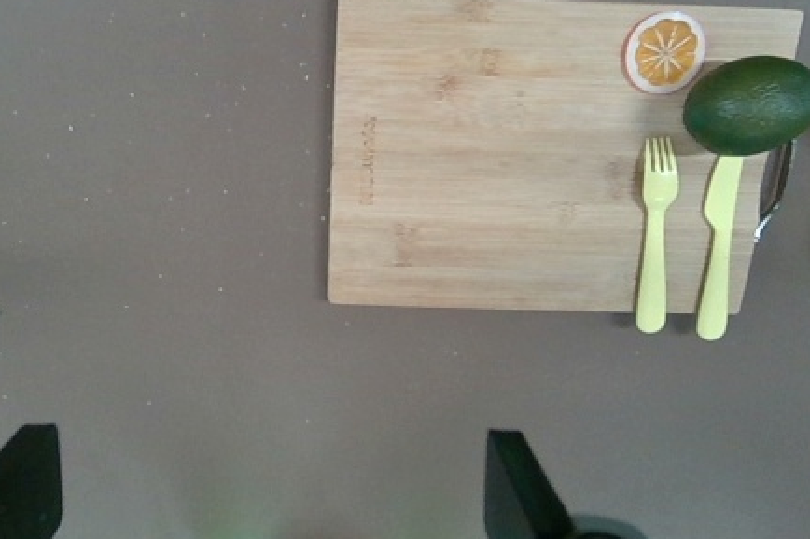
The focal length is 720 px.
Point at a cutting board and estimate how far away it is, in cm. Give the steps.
Location: (547, 153)
Edges: (559, 307), (569, 2)
Size in pixels = sqrt((569 - 559)^2 + (307 - 2)^2) = 305 px
Real size: about 23.4 cm
Depth = focal length * real size / size in pixels = 720 * 23.4 / 305 = 55.2 cm
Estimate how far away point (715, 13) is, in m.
0.503
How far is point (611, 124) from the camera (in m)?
0.525
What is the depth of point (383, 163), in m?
0.536
